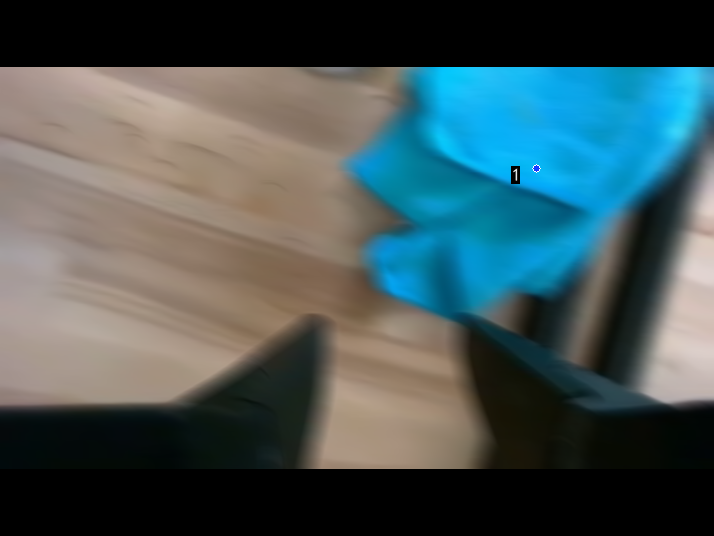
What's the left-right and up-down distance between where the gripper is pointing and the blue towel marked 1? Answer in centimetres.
Right 7.3 cm; up 4.0 cm
